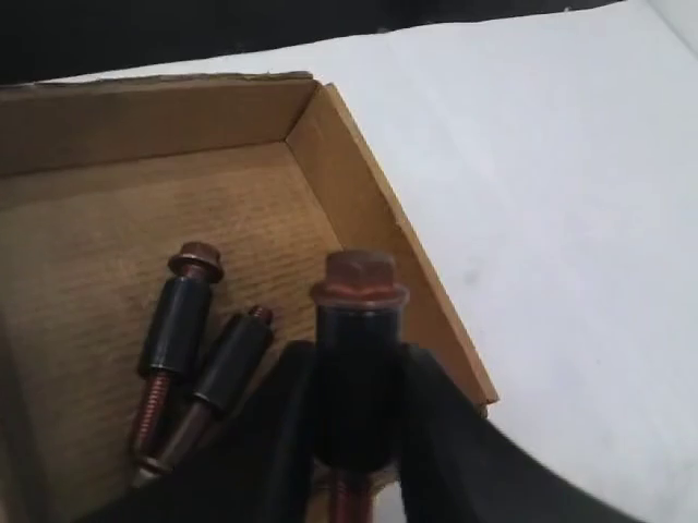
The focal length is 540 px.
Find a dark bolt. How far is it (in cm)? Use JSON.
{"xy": [168, 356], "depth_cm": 18.1}
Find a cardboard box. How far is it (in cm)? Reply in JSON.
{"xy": [255, 166], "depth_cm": 25.2}
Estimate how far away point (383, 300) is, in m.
0.105
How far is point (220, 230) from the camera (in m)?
0.230
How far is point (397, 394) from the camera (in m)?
0.108
